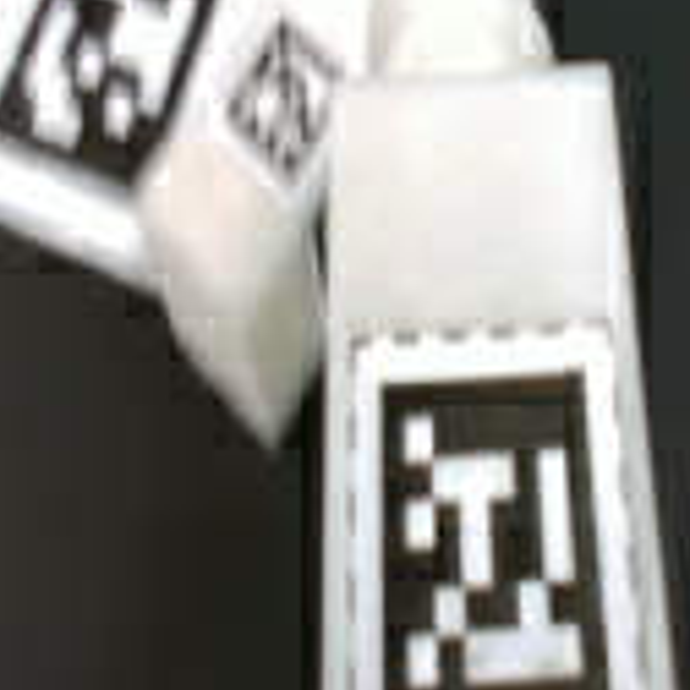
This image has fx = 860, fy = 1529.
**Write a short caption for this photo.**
White parts bearing black-and-white square-patterned markers against a dark background.

**Camera-to-blurred white block located at column 238, row 265 range?**
17.1cm

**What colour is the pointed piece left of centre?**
It is white or off-white.

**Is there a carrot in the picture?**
No, there is no carrot in view.

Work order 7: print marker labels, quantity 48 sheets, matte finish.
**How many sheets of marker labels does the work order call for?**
48 sheets

**Which one is more distant from the lens: the point located at column 13, row 605 or the marker board located at column 41, row 30?**
the marker board

